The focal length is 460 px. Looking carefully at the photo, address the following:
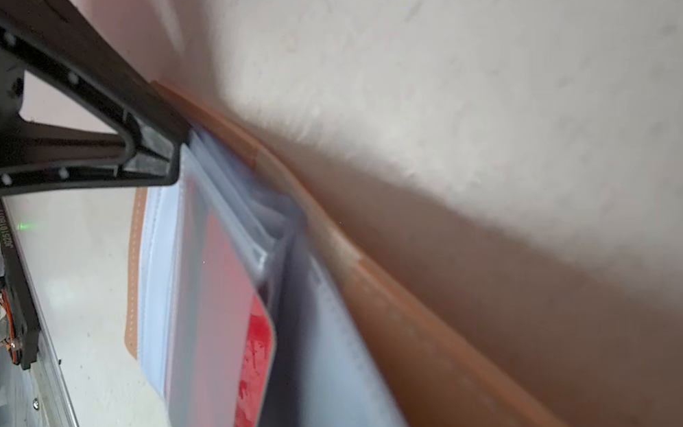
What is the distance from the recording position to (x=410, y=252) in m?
0.08

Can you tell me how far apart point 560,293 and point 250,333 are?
58mm

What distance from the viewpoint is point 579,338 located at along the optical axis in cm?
6.9

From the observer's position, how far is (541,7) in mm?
64

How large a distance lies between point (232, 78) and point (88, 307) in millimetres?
177

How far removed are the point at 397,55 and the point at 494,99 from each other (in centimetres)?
1.7

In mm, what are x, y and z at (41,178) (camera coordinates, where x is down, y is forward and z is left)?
(-9, 114, 83)

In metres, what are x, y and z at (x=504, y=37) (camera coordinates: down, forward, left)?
(-0.022, 0.067, -0.020)

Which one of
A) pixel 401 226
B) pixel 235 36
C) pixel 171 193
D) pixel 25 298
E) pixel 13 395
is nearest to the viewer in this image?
pixel 401 226

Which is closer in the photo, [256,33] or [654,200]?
[654,200]

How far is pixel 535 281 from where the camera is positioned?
7.1 centimetres

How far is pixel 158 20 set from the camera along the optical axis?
0.13 m

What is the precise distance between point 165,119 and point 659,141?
99 millimetres

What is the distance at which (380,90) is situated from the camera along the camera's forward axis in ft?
0.27

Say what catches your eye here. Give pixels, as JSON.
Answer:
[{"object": "open card holder", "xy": [430, 322]}]

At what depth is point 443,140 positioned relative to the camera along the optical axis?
0.08m

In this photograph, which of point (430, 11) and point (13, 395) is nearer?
point (430, 11)

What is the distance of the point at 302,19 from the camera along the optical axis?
90 mm
